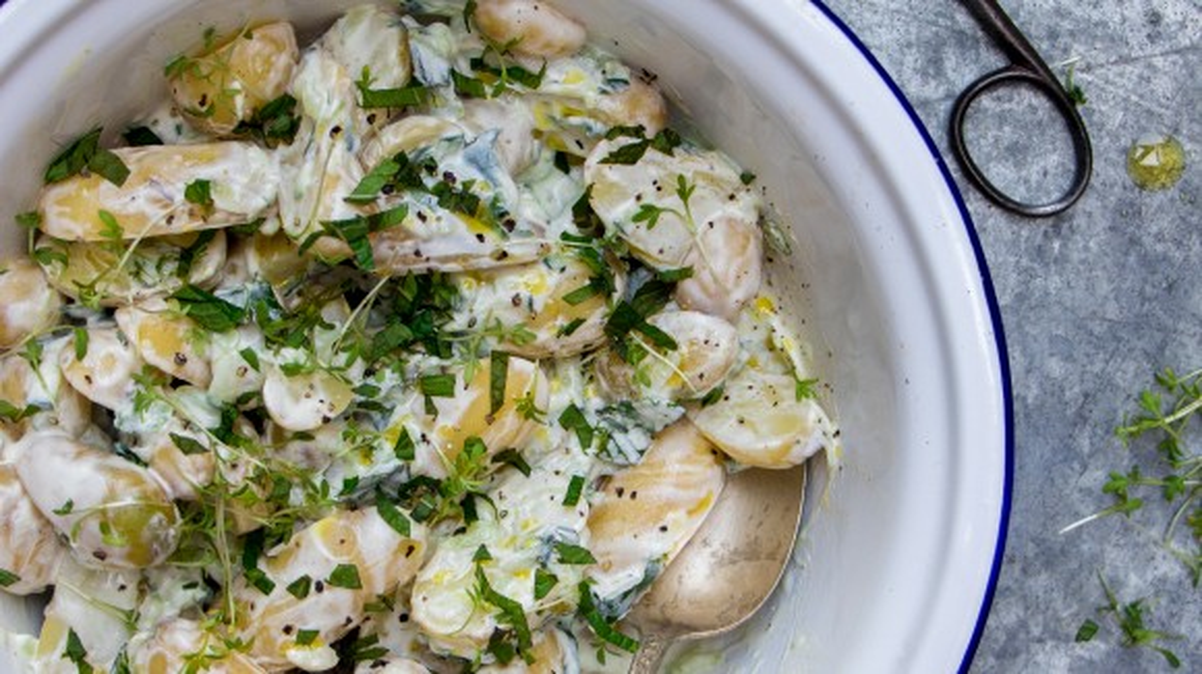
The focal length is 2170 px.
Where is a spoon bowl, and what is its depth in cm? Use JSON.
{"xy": [724, 565], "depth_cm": 54.7}
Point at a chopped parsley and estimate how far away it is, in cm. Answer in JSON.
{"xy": [88, 160], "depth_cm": 49.7}
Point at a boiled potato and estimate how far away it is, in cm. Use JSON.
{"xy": [162, 193], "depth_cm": 49.4}
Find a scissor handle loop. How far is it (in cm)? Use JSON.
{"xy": [1062, 108], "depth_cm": 58.7}
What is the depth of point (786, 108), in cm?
50.4
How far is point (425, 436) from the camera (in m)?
0.511
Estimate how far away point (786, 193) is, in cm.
52.9
